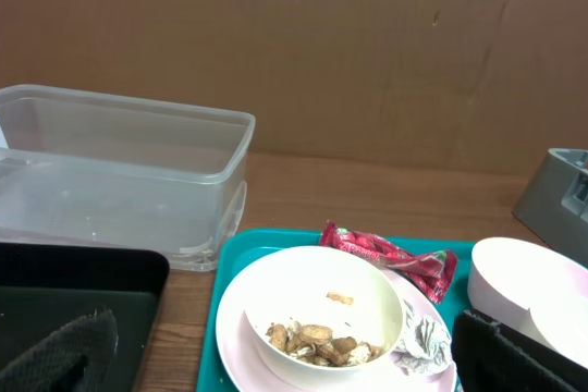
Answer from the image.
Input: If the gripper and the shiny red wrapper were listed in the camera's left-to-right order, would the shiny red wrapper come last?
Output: yes
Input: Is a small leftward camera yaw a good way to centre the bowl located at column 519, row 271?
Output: no
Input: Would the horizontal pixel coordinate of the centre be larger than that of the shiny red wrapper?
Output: no
